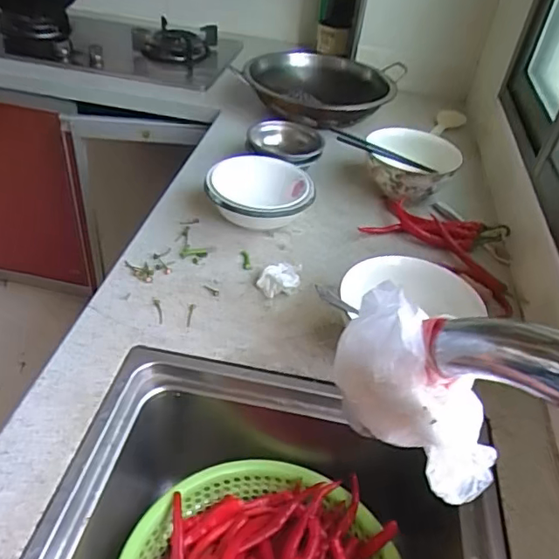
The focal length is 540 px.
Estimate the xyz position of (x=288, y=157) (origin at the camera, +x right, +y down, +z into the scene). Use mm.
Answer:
(16, -217, 953)

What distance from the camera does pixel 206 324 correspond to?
2.263 ft

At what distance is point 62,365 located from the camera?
625 mm

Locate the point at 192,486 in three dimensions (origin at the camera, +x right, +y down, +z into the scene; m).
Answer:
(-0.103, 0.247, 0.637)

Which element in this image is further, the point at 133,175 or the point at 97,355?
the point at 133,175

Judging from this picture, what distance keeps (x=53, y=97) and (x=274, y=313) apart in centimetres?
103.8

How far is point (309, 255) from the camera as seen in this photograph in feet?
2.760

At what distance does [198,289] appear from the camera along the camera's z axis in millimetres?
746

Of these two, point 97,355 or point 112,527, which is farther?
point 112,527

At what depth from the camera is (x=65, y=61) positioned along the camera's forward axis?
61.99 inches

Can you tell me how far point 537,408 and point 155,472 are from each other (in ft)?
1.618

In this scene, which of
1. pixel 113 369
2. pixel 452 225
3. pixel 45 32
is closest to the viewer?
pixel 113 369

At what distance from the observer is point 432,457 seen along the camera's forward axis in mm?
225

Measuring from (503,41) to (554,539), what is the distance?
39.05 inches

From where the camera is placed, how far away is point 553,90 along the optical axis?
938mm

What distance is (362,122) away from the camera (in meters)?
1.148

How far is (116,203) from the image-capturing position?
1535mm

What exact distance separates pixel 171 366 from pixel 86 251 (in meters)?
1.149

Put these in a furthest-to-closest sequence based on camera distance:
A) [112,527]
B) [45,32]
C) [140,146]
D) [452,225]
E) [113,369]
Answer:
[45,32] > [140,146] > [452,225] > [112,527] > [113,369]

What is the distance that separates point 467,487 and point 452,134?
1.096 metres

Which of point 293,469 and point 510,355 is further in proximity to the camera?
point 293,469

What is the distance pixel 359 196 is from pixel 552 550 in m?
0.619

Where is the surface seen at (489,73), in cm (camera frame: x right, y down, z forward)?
(46.6, -45.7, 118.9)
